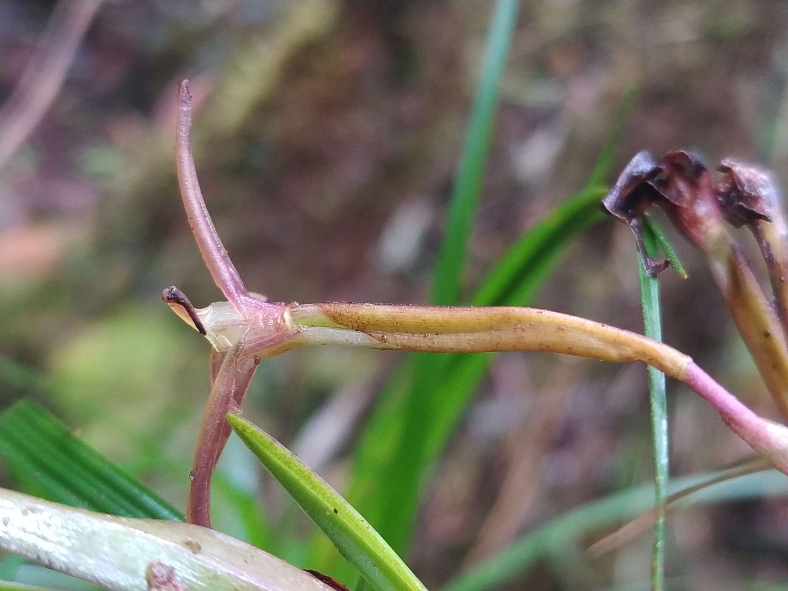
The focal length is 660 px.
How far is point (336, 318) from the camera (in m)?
0.05
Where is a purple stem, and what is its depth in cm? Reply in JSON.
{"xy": [202, 215], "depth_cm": 5.3}
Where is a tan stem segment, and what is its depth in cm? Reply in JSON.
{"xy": [479, 331], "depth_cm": 5.2}
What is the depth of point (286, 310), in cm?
5.3
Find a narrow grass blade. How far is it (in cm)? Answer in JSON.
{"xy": [670, 504], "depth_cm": 5.6}
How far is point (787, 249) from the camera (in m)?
0.05
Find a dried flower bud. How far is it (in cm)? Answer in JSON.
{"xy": [670, 194], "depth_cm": 5.5}
